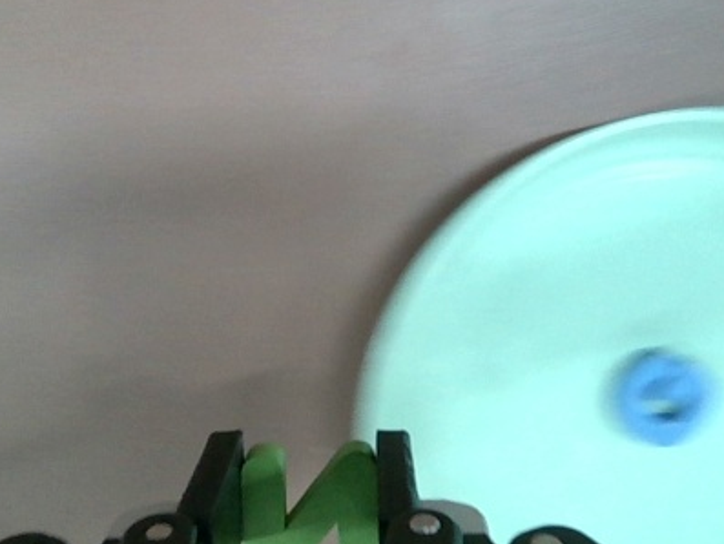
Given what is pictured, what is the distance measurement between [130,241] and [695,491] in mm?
209

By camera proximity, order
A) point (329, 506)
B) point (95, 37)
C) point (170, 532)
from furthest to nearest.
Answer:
point (95, 37) → point (329, 506) → point (170, 532)

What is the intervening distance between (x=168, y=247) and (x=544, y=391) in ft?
0.436

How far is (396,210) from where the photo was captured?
229mm

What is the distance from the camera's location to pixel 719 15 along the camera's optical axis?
8.54 inches

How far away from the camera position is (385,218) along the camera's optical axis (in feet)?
0.752

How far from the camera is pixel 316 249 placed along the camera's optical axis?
23.1 cm

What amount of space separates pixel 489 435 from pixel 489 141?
0.321 ft

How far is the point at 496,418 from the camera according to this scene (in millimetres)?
241

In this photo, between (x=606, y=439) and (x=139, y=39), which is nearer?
(x=139, y=39)

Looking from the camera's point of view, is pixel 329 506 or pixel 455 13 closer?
pixel 329 506

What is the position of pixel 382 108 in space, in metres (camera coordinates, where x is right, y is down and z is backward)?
(0.006, -0.052, -0.221)

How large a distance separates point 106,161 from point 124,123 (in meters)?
0.014

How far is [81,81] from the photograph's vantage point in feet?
0.711

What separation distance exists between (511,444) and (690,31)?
0.146 meters

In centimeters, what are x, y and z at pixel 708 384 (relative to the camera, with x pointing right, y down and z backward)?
(11.6, 3.7, -24.0)

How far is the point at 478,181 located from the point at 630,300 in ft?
0.208

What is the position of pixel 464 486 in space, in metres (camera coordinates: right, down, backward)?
(0.034, 0.072, -0.245)

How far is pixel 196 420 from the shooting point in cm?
24.4

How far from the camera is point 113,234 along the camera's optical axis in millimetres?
228

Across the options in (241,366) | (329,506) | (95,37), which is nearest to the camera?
(329,506)

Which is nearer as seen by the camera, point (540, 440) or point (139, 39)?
point (139, 39)

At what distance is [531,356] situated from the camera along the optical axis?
0.776 feet
